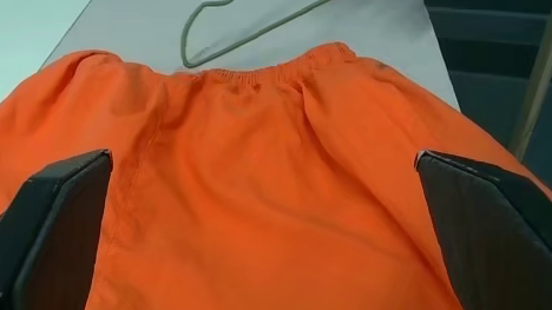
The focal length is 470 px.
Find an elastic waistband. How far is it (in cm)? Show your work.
Pixel: (329, 53)
Endpoints: (226, 81), (353, 53)
Span in pixels = √((353 - 226)² + (81 - 53)²) = 130 px
Actual span ≈ 10.1 cm
Depth = focal length · actual span / span in pixels = 470 · 10.1 / 130 = 36.5 cm
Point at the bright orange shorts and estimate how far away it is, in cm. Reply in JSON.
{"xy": [269, 256], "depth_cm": 25.7}
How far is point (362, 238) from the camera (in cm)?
25.2
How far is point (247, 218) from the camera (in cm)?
27.9
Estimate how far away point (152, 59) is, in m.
0.474
